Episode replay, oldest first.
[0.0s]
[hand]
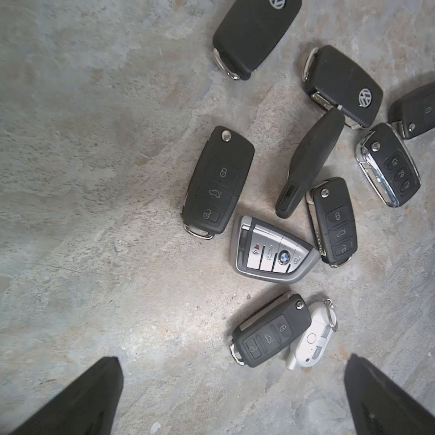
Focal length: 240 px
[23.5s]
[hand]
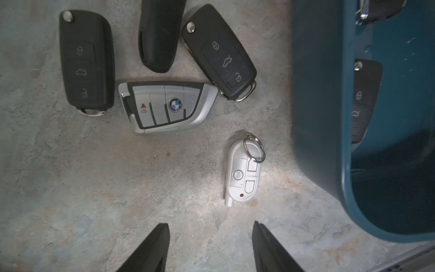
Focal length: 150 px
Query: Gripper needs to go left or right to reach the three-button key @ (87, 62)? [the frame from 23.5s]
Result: left
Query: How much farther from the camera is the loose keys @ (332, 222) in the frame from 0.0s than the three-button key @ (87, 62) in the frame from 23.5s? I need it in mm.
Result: 80 mm
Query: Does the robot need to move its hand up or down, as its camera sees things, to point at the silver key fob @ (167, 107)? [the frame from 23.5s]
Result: up
